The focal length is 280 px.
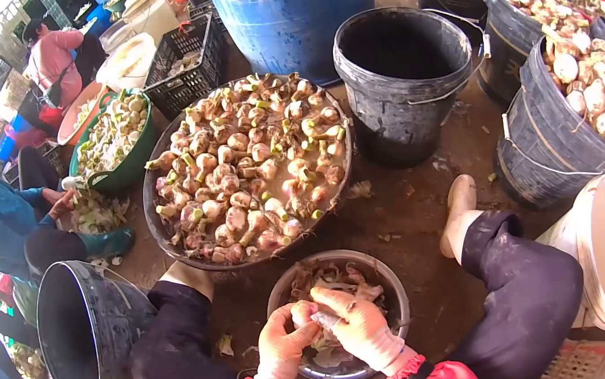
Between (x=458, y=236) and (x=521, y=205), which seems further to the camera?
(x=521, y=205)

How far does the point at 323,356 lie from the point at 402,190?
20.13 inches

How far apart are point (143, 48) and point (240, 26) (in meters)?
0.672

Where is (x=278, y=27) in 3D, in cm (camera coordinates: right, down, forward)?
(-8.0, -48.4, 72.5)

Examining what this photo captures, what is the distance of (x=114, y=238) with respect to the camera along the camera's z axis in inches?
33.42

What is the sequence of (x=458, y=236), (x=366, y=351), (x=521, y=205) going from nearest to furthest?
(x=366, y=351), (x=458, y=236), (x=521, y=205)

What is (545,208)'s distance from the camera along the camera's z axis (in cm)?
56.7

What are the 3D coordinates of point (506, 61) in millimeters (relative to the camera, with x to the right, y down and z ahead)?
(656, -402, 635)

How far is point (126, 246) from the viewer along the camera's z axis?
0.901 metres

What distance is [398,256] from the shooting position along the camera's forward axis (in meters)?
0.696

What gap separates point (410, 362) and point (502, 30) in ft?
2.819

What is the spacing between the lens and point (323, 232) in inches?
30.08

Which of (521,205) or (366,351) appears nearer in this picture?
(366,351)

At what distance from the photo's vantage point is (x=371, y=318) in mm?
339

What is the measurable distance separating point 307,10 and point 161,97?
72.9 cm

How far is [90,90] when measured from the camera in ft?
4.522

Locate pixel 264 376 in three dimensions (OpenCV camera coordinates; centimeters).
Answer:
(-6.0, 27.6, 33.5)

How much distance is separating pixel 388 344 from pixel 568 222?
0.426m

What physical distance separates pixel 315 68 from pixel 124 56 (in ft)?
3.574

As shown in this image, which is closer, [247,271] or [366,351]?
[366,351]

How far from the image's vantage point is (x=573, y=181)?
40.2 cm

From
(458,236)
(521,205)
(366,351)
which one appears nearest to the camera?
(366,351)

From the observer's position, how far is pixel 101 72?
1171 mm
